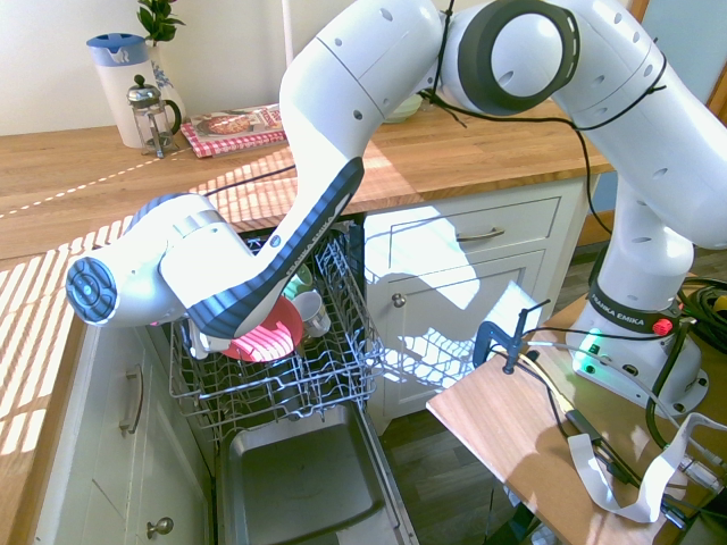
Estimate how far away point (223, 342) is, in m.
0.681
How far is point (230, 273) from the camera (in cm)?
47.4
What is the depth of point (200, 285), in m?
0.471
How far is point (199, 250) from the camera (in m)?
0.477
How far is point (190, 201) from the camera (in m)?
0.495
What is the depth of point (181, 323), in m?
0.612
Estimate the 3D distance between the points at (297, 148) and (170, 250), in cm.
18.0
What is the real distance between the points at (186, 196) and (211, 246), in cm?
6.7
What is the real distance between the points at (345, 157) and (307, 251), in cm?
10.9
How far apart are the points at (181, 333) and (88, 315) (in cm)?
17.0
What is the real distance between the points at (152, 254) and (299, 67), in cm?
24.4
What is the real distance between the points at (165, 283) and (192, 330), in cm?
13.1
